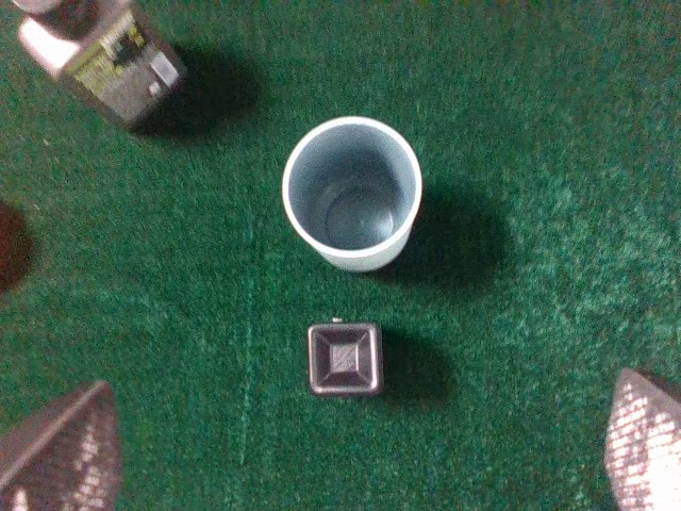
| lens-to-pixel (x=458, y=431) distance | 416 millimetres |
| pixel (x=458, y=431) ↔ pixel (x=575, y=228) distance | 153 millimetres |
| pixel (x=581, y=146) depth from viewpoint | 434 millimetres |
| direct distance pixel (x=581, y=146)–pixel (x=234, y=339) | 264 millimetres |
| pixel (x=127, y=376) z-depth | 431 millimetres |
| pixel (x=317, y=21)–pixel (x=127, y=376) distance | 274 millimetres |
